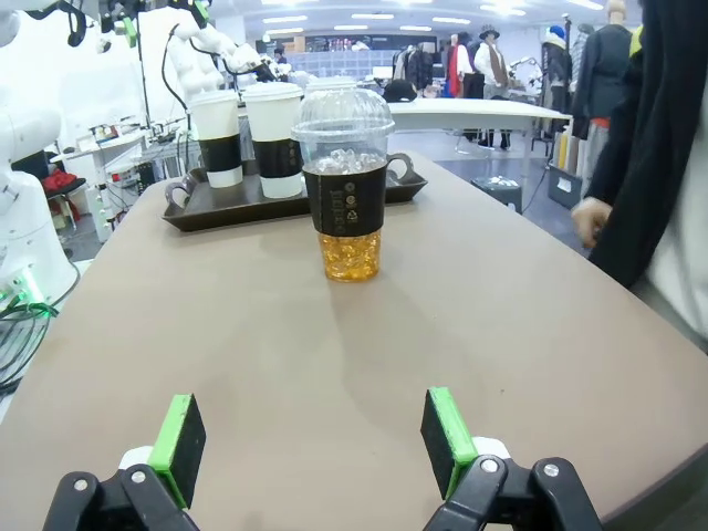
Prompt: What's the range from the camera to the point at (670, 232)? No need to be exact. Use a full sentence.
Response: The distance between the camera and the point at (670, 232) comes out to 0.3 metres.

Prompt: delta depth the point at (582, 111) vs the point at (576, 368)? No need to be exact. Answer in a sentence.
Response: From the camera, the point at (582, 111) is more distant than the point at (576, 368) by 2.0 metres.

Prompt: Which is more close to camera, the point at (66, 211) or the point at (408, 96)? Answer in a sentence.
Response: Between the point at (66, 211) and the point at (408, 96), the lens is nearest to the point at (408, 96).

